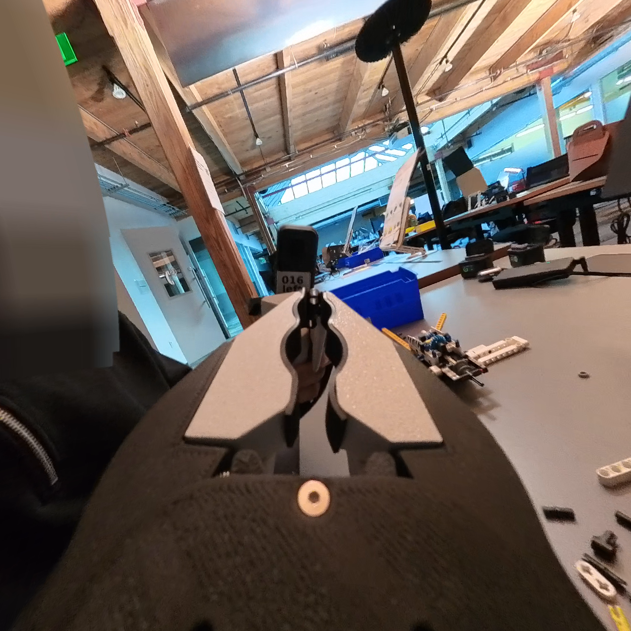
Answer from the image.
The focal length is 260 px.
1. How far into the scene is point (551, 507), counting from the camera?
0.18 m
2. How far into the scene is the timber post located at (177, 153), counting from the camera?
1.79 m
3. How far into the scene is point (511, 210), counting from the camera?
2.18 m
